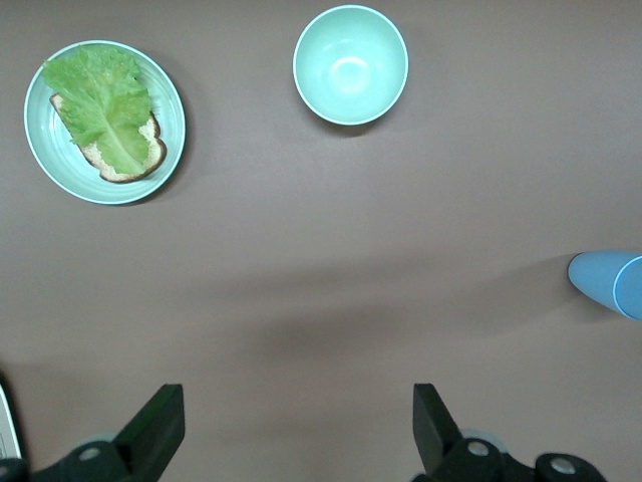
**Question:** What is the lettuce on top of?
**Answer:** A slice of bread

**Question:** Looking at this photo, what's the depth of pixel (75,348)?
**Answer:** 21.6 inches

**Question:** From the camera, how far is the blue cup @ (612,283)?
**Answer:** 18.0 inches

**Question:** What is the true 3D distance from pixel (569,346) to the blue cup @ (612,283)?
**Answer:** 5.8 inches

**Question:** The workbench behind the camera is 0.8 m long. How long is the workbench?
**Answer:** 0.8 m

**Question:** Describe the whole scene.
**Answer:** A plain grey-brown surface is seen from above, with a plate holding bread and lettuce at the upper left and an empty mint-green bowl near the top. A blue cup stands out at the right edge, and part of a pale object shows at the lower left. Two black gripper fingers reach in from the bottom.

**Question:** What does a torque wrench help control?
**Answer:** How tightly a bolt is turned

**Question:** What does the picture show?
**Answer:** A plate of bread and lettuce, an empty bowl and a blue cup on a plain surface, with two dark gripper fingers at the bottom.

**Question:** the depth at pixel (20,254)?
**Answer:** 20.8 inches

